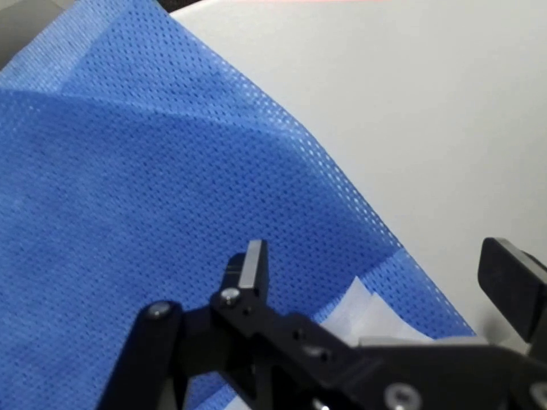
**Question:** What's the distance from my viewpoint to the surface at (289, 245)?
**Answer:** about 20.3 centimeters

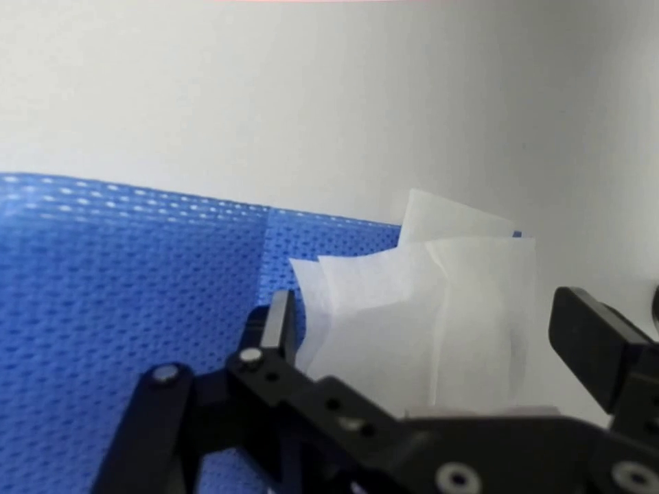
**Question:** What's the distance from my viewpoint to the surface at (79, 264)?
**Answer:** about 12.9 centimeters

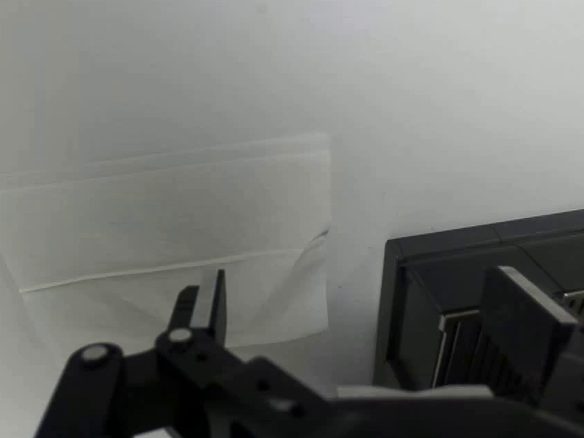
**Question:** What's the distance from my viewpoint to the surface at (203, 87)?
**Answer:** about 23.6 centimeters

